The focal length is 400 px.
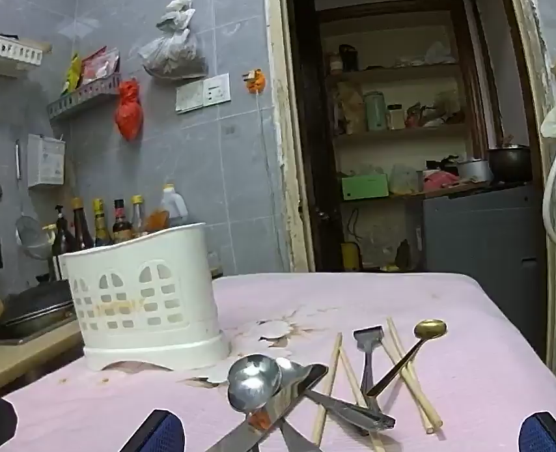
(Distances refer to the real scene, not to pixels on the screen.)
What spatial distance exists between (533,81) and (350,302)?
2.879ft

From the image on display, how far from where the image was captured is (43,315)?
67.3cm

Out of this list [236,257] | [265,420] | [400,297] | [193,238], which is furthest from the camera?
[236,257]

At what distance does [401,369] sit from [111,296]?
0.28m

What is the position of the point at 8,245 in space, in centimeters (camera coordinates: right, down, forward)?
(-78.5, 1.6, 96.6)

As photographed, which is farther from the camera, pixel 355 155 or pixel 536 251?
pixel 355 155

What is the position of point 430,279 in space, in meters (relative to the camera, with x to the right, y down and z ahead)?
(0.222, 0.075, 0.551)

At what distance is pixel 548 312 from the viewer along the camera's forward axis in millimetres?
929

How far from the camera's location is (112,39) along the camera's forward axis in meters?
1.20

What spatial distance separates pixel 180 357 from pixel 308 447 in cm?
19.8

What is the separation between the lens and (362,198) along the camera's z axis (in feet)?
7.06

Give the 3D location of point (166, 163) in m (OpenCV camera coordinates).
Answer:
(-0.335, -0.191, 1.160)

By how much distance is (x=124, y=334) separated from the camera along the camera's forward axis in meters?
0.37

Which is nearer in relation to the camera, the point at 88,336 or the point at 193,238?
the point at 193,238

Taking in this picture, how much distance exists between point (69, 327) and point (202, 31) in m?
0.91

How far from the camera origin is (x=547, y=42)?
0.83m

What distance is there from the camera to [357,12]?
2150mm

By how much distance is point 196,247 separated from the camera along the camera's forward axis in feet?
1.21

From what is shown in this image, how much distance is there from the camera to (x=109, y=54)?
1155 millimetres

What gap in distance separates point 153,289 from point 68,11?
56.09 inches

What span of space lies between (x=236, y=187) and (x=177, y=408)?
876 millimetres

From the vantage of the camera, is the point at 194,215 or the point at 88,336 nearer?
the point at 88,336

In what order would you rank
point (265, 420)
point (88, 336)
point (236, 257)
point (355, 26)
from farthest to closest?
point (355, 26) > point (236, 257) > point (88, 336) > point (265, 420)
